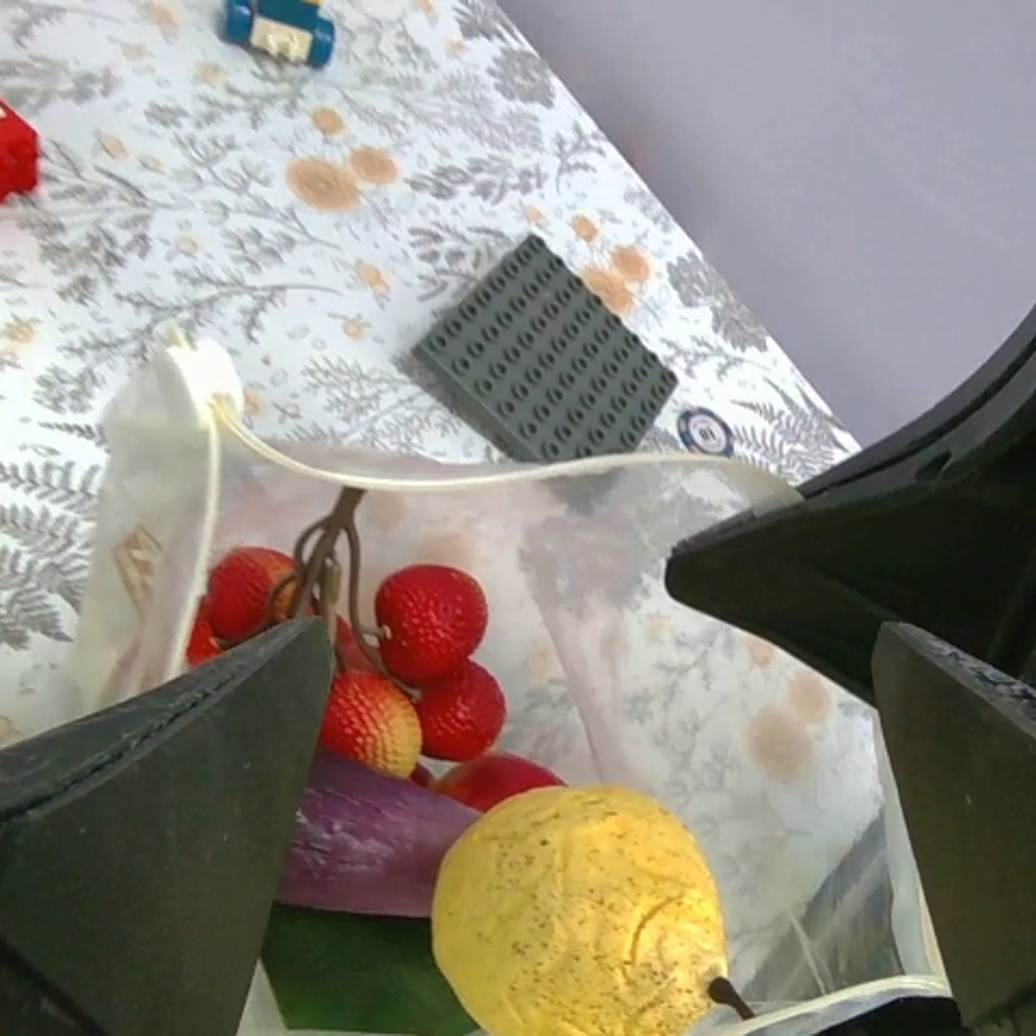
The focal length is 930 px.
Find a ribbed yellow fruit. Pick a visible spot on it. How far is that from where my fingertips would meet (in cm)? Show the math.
Where the fingertips would meet: pixel (597, 645), depth ≈ 14.9 cm
Ribbed yellow fruit: pixel (577, 922), depth ≈ 21.4 cm
Forward = object depth - fingertip depth = 21.4 - 14.9 = 6.5 cm
Right of the fingertips ≈ -0.6 cm
Down from the fingertips ≈ 7.3 cm
Distance = √(forward² + right² + down²) = √(6.5² + (-0.6)² + 7.3²) = 9.8 cm
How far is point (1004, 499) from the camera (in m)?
0.18
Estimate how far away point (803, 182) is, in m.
0.64
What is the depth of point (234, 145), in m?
0.51
